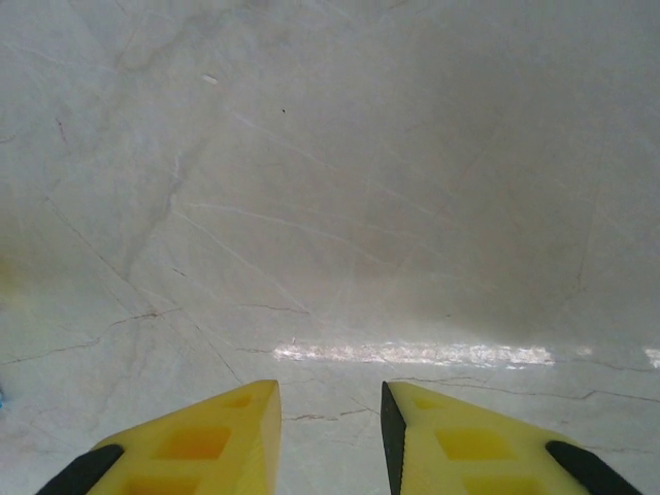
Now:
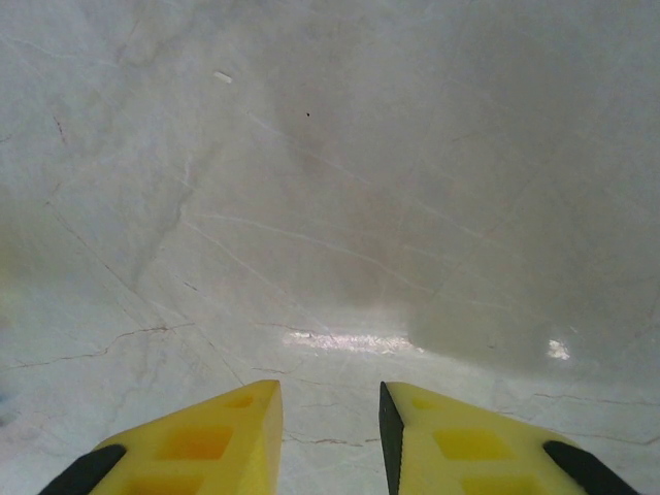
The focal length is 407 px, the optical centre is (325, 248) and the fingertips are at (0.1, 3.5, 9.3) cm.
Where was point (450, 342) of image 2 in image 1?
[412, 314]
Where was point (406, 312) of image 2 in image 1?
[373, 287]
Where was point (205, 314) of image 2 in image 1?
[192, 298]
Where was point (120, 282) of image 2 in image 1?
[113, 272]
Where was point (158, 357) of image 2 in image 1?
[147, 343]
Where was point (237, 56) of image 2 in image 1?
[222, 61]
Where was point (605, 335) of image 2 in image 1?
[543, 300]
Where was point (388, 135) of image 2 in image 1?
[352, 127]
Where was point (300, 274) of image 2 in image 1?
[278, 256]
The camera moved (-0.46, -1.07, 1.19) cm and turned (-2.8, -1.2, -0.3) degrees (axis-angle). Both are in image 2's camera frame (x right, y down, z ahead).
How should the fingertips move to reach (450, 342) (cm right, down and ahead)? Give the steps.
In image 1: (412, 314)
Lens distortion: small
Corrected for the turn = (412, 314) rotated by (2.8, 1.2, 0.3) degrees = (420, 294)
Shift in y = 294 − 342 = -48 px
Pixels from centre = 294 − 248 = 46 px
Depth = (focal length × move down − pixels from centre × move ahead) ÷ shift = (407 × (-1.07) − 46 × 1.19) ÷ (-48) = (-435.49 − 54.74) ÷ (-48) = -490.23 ÷ (-48) = 10.2 cm
Right of the camera = (x − centre x) × depth ÷ focal length = (450 − 325) × 10.2 ÷ 407 = 3.1 cm
Down from the camera = (y − centre y) × depth ÷ focal length = (342 − 248) × 10.2 ÷ 407 = 2.4 cm
Offset = (right, down, depth) − fingertips = (3.1, 2.4, 10.2) − (0.1, 3.5, 9.3) = (3.0, -1.1, 0.9) cm
Between the fingers? maybe
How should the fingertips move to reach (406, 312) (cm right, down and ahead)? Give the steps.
In image 1: (373, 287)
Lens distortion: small
Corrected for the turn = (373, 287) rotated by (2.8, 1.2, 0.3) degrees = (381, 267)
Shift in y = 267 − 312 = -45 px
Pixels from centre = 267 − 248 = 19 px
Depth = (focal length × move down − pixels from centre × move ahead) ÷ shift = (407 × (-1.07) − 19 × 1.19) ÷ (-45) = (-435.49 − 22.61) ÷ (-45) = -458.1 ÷ (-45) = 10.2 cm
Right of the camera = (x − centre x) × depth ÷ focal length = (406 − 325) × 10.2 ÷ 407 = 2.0 cm
Down from the camera = (y − centre y) × depth ÷ focal length = (312 − 248) × 10.2 ÷ 407 = 1.6 cm
Offset = (right, down, depth) − fingertips = (2.0, 1.6, 10.2) − (0.1, 3.5, 9.3) = (1.9, -1.9, 0.9) cm
Between the fingers? no
